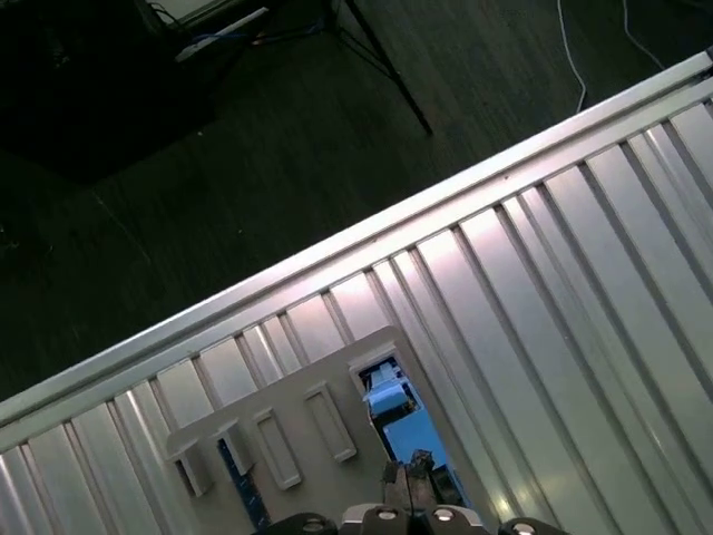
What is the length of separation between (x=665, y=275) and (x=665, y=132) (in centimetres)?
11.9

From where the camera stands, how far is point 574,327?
1.152 feet

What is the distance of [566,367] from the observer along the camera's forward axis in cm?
34.9

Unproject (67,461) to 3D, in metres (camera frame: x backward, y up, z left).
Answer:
(-0.346, -0.151, 0.230)

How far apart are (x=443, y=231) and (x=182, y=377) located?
24.0cm

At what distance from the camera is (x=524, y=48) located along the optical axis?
3.770ft

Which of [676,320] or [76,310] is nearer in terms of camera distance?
[676,320]

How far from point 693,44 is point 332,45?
93.1 centimetres

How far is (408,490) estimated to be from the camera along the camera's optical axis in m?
0.127

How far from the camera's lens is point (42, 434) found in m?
0.348

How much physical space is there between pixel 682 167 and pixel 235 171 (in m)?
0.991

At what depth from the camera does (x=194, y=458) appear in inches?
12.87

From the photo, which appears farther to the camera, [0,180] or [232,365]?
[0,180]

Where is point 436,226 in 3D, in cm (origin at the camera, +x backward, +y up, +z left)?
(-35.7, 3.7, -6.4)

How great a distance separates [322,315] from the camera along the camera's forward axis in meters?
0.354

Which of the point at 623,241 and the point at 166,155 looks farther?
the point at 166,155

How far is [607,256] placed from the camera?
35.4 cm
